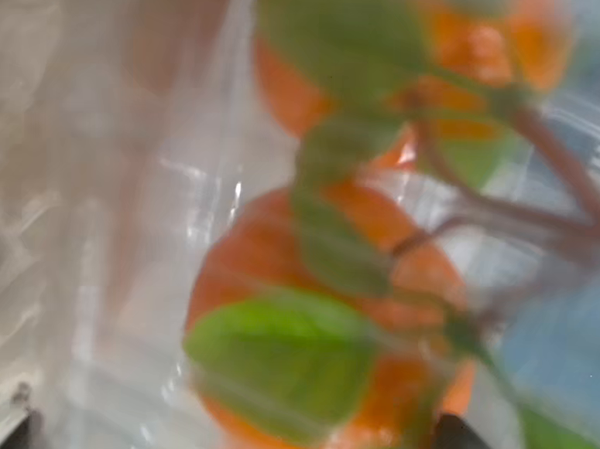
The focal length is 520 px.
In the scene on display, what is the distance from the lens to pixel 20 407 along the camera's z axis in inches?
5.29

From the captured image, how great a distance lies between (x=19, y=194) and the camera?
0.087 metres

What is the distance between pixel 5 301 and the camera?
10.1 cm

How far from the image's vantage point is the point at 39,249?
10.3 cm

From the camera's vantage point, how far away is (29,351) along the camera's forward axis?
12.2 cm

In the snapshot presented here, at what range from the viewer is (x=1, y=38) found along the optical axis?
0.213 ft
